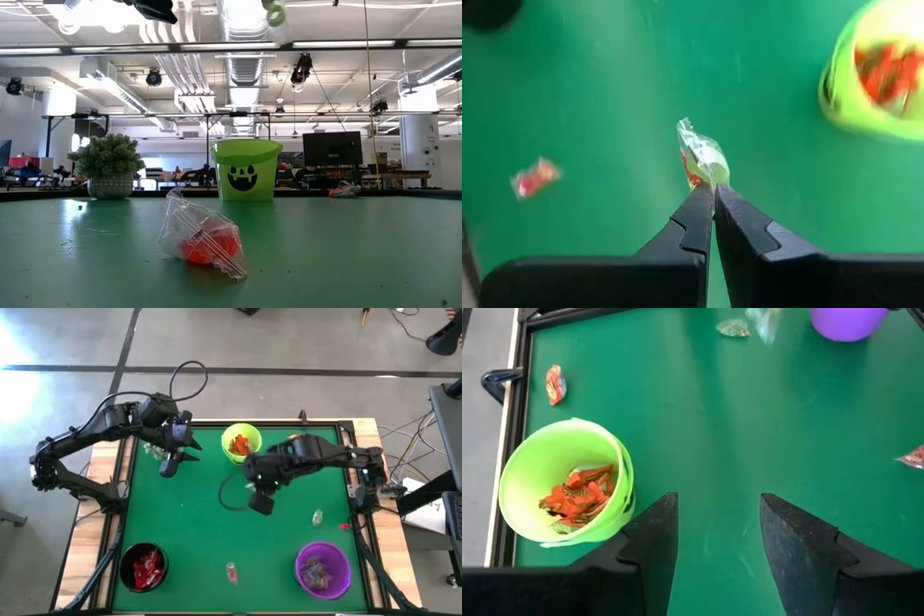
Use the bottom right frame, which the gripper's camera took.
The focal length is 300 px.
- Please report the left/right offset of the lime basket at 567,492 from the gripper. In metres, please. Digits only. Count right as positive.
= -0.179
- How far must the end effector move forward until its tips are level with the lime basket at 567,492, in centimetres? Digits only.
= 25.8
